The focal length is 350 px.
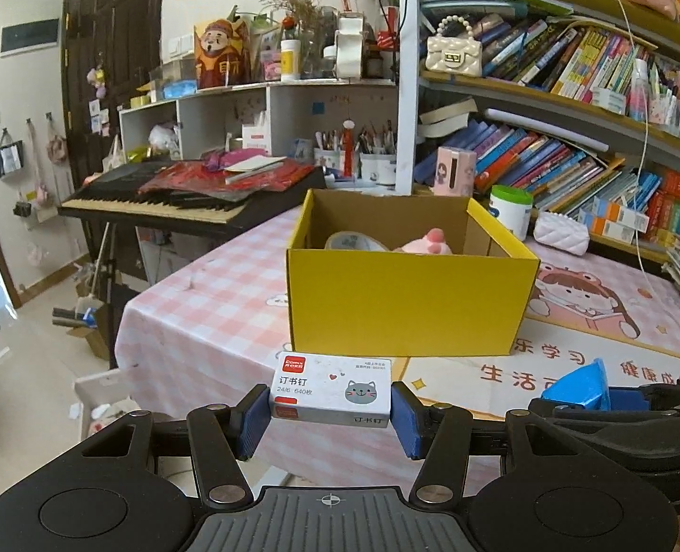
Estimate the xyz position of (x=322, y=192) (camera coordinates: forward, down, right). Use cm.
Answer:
(48.2, -11.7, -2.4)

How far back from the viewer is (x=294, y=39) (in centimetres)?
85.9

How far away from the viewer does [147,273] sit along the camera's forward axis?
1.465 metres

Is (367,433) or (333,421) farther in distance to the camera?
(367,433)

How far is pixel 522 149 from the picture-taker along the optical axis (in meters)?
0.718

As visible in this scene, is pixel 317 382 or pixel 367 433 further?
pixel 367 433

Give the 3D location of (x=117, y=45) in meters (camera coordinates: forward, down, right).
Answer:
(1.311, -1.274, -1.168)

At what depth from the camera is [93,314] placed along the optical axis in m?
1.218

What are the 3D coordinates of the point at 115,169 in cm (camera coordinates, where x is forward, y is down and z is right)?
(114.7, -43.9, -87.3)

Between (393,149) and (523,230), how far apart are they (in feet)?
1.581

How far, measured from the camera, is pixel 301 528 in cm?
4.8

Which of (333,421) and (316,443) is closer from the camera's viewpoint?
(333,421)

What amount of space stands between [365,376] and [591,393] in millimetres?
128

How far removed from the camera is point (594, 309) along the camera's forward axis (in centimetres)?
44.4

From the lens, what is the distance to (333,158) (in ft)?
3.340

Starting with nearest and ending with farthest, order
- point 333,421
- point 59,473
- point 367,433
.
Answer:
1. point 59,473
2. point 333,421
3. point 367,433

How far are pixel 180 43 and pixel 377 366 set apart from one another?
1.630m

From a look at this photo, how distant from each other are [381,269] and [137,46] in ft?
6.000

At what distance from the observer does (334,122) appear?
43.07 inches

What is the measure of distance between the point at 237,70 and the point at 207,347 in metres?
0.920

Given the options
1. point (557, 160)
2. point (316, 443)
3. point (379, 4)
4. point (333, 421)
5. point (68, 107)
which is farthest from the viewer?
point (68, 107)

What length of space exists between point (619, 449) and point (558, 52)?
0.859 meters

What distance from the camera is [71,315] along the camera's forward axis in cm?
120.8
